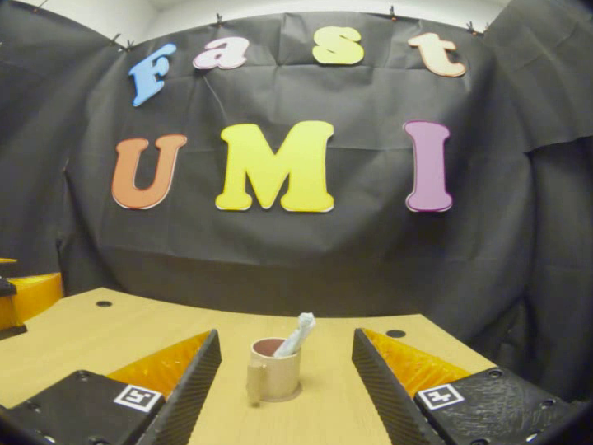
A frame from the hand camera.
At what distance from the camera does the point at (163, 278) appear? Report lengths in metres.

The camera is 0.782 metres from the point at (163, 278).

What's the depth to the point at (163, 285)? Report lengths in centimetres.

I'd estimate 78.2 centimetres.

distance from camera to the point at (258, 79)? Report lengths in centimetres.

The camera is 80.2 centimetres from the point at (258, 79).

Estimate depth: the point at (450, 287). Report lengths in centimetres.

It's about 67.6 centimetres away.

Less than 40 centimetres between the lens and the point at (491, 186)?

No

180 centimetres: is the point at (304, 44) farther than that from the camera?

No

